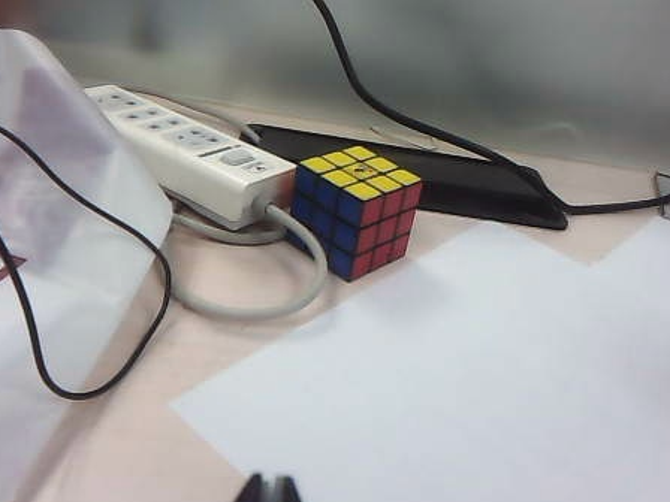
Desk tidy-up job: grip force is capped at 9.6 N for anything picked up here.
Tell me the distance from the camera to the white sheet at (519, 410). Answer: Approximately 341 mm.
How far off is the white sheet at (519, 410) from the white power strip at (183, 147)? Answer: Approximately 257 mm.
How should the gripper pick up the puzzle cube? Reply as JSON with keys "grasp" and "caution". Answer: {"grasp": "close the jaws on two opposite side faces, squarely and with light force", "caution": "keep clear of the grey cable next to it and avoid twisting the layers"}
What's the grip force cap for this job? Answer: The grip force cap is 9.6 N.
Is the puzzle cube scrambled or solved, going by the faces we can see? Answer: It looks solved, since each visible face is a single colour.
Compute the depth of point (579, 260) in camera coordinates. Answer: Approximately 479 mm.
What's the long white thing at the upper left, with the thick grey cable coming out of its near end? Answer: It's a power strip with a row of outlets and a switch.
